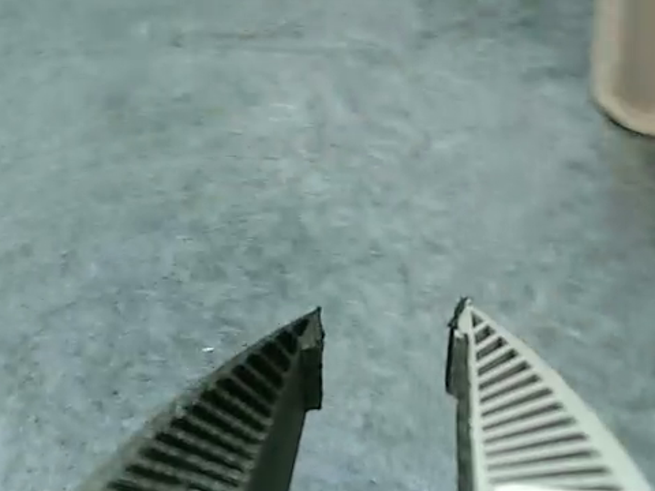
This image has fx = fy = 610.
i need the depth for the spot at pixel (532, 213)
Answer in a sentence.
Along the camera's viewing axis, the spot at pixel (532, 213) is 0.190 m out.

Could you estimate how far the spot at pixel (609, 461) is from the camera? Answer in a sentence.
Measured from the camera, the spot at pixel (609, 461) is 0.084 m away.

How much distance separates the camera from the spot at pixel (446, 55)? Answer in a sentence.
Relative to the camera, the spot at pixel (446, 55) sits at a depth of 0.210 m.

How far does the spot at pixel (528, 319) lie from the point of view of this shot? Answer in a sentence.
Looking through the camera, the spot at pixel (528, 319) is about 0.184 m away.

